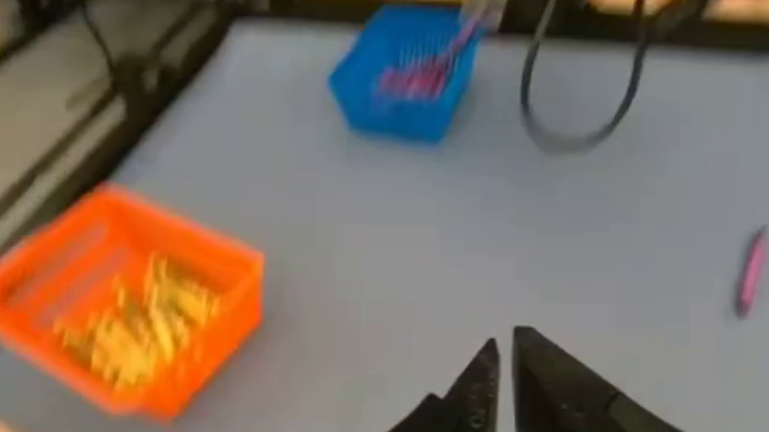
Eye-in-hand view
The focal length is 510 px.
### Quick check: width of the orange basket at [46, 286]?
Approximately 15.2 cm

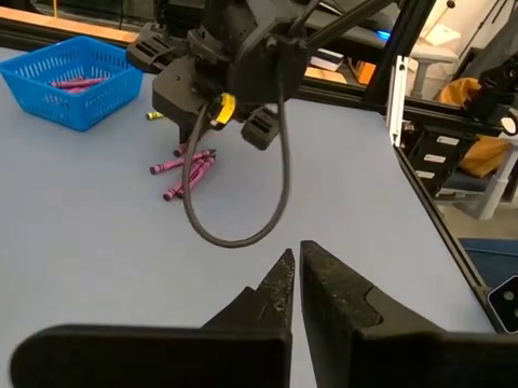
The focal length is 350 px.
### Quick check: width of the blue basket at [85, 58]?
Approximately 15.6 cm

